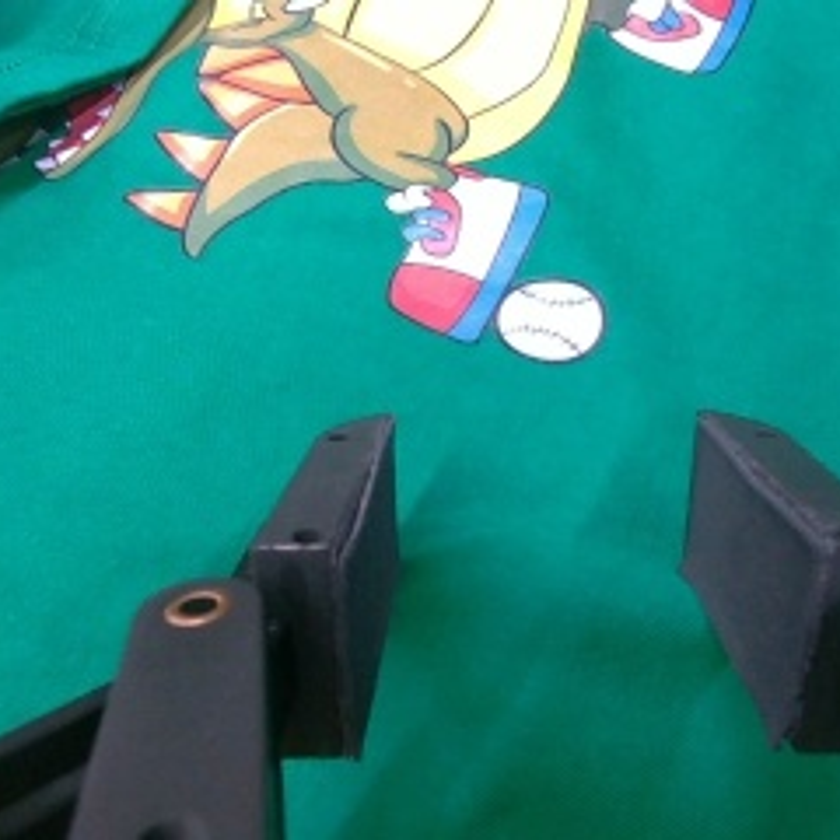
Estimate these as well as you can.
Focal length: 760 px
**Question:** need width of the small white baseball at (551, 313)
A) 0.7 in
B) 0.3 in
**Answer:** A

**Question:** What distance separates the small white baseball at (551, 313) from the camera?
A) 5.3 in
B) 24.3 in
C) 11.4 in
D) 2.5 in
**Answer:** A

